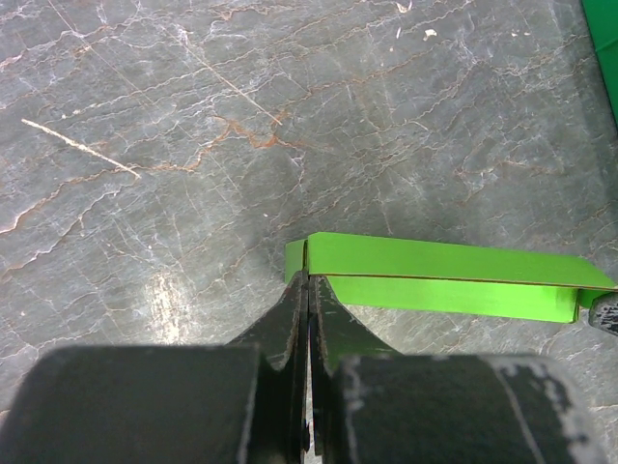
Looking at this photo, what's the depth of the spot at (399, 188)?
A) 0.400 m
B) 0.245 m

B

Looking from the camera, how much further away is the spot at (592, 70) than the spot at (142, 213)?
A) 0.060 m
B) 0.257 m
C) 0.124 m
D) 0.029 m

A

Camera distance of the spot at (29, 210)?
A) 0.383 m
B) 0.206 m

B

